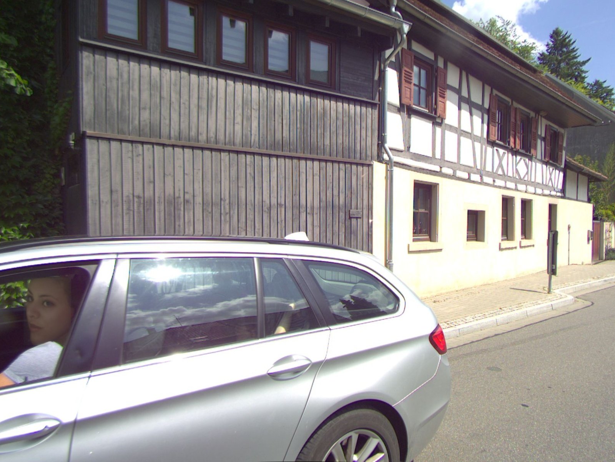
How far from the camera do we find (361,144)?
22.4 ft

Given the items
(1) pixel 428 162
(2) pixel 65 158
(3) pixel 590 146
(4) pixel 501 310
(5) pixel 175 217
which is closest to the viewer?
(5) pixel 175 217

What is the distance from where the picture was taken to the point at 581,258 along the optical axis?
16.8 m

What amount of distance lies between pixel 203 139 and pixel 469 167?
6892mm

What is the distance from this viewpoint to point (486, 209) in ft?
31.8

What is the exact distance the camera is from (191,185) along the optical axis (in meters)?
5.18

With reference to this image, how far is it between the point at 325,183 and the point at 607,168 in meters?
22.6

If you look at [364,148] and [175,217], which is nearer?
[175,217]

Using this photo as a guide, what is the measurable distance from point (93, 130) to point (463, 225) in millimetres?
7678

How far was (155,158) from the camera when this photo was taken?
4938mm

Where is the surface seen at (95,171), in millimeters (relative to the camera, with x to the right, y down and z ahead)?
(-2581, -700, 4608)

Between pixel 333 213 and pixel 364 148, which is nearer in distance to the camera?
pixel 333 213

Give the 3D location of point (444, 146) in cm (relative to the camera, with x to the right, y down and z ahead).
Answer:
(314, -184, 867)

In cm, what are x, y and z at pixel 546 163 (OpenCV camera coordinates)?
(864, -233, 1370)

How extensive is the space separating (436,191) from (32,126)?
24.4 ft

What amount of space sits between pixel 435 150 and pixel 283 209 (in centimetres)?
437

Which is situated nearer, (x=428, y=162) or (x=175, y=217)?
(x=175, y=217)

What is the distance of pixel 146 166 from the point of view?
494 cm

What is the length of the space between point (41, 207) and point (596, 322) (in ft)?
29.8

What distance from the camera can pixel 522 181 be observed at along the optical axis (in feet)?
39.9

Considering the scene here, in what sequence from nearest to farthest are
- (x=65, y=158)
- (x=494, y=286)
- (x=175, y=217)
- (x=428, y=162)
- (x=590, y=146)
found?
(x=175, y=217) → (x=65, y=158) → (x=428, y=162) → (x=494, y=286) → (x=590, y=146)

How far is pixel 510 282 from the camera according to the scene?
960 cm

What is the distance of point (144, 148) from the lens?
481cm
